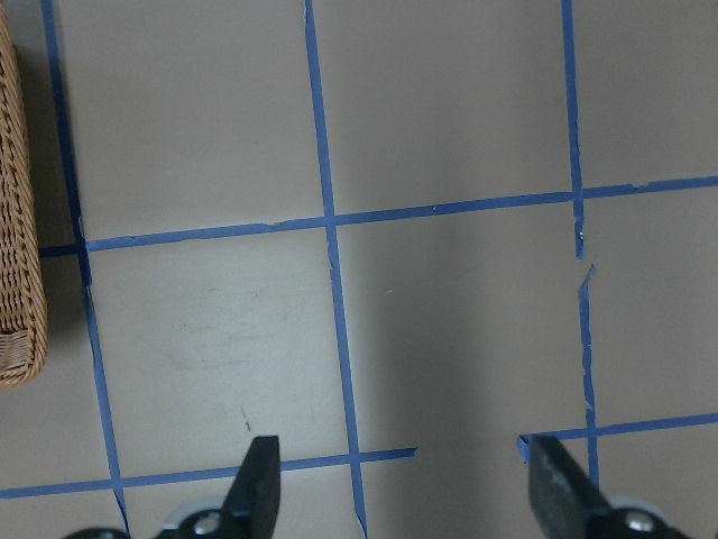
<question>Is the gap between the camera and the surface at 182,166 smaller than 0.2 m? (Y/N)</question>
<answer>N</answer>
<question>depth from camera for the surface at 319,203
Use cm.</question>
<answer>Close to 50.0 cm.</answer>
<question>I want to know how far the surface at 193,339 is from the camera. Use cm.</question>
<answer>Roughly 51.1 cm.</answer>
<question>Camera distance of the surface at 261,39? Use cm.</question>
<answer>48.5 cm, roughly.</answer>
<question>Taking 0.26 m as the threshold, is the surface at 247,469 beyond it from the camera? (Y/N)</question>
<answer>N</answer>
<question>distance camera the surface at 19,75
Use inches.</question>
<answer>Close to 19.0 in.</answer>
